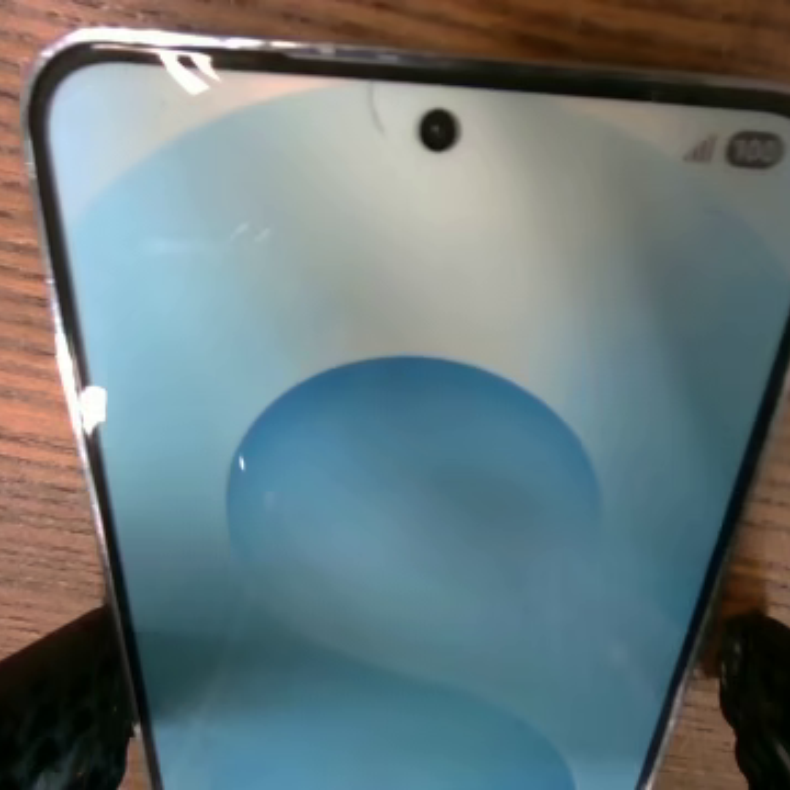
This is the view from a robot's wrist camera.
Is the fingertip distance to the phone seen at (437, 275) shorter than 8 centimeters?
yes
